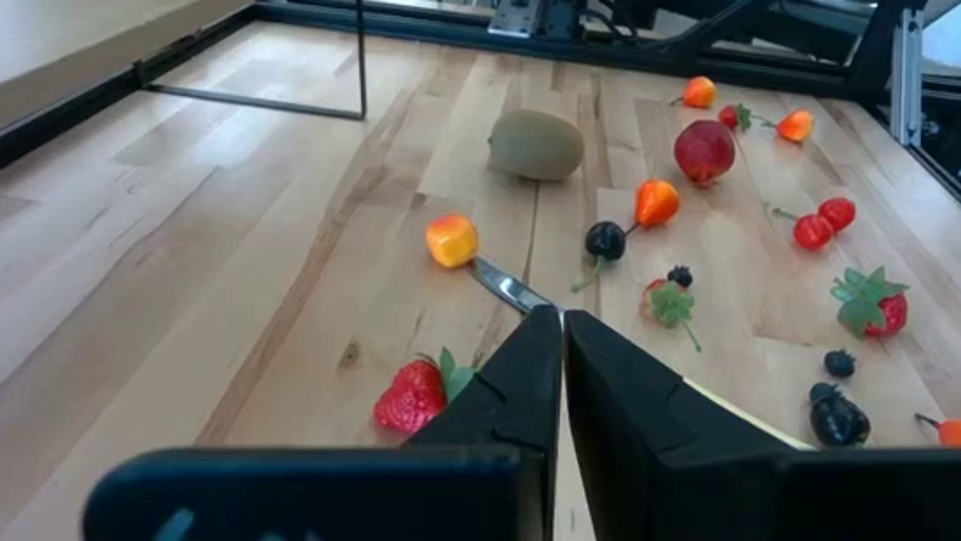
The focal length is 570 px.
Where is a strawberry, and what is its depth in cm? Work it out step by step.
Position in the image: (876, 304)
Edge pixels: (870, 276), (870, 334)
Size in the image = 334 - 276 = 58 px
Actual size ≈ 3.3 cm
Distance from the camera = focal length × actual size / size in the image = 570 × 3.3 / 58 = 32.4 cm
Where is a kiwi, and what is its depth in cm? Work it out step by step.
Position in the image: (534, 140)
Edge pixels: (492, 134), (582, 157)
Size in the image = √((582 - 492)² + (157 - 134)²) = 93 px
Actual size ≈ 7.0 cm
Distance from the camera = focal length × actual size / size in the image = 570 × 7.0 / 93 = 42.9 cm
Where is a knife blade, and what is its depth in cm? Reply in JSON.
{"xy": [515, 294], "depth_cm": 32.4}
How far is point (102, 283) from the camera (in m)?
0.300
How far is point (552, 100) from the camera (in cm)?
57.2
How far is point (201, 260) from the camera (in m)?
0.324
